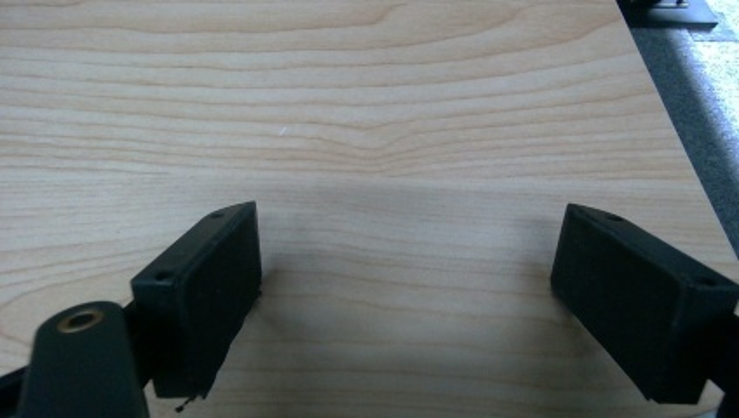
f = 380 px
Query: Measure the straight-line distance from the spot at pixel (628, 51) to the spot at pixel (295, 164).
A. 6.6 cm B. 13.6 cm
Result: B. 13.6 cm
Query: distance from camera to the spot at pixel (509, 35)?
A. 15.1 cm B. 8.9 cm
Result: A. 15.1 cm
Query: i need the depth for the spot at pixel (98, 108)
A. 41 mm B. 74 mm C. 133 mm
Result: C. 133 mm
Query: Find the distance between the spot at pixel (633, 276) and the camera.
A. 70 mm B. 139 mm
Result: A. 70 mm
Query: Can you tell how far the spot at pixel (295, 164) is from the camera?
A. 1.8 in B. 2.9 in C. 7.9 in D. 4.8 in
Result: D. 4.8 in
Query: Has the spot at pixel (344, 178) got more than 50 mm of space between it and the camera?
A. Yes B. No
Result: A. Yes
